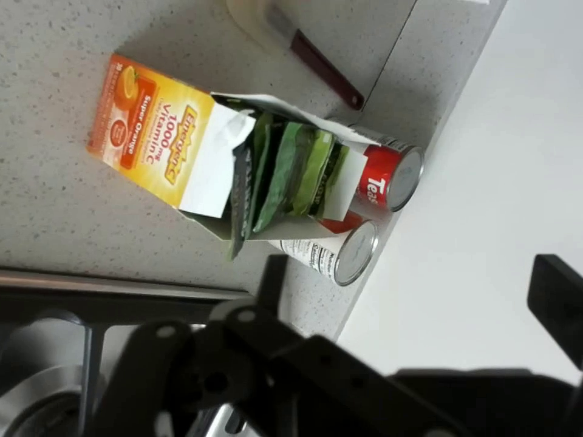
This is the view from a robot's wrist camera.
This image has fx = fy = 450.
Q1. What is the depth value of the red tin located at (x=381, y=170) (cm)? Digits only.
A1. 44.0

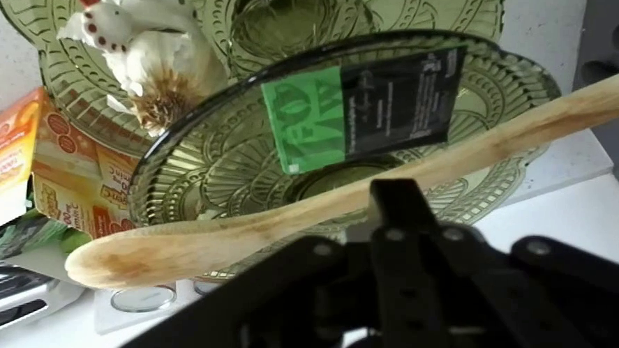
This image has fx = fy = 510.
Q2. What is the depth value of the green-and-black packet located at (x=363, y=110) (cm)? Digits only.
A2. 20.2

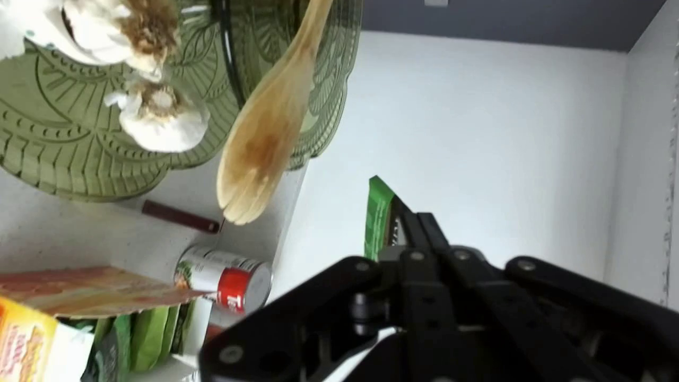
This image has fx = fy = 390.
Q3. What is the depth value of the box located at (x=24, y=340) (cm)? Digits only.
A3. 26.7

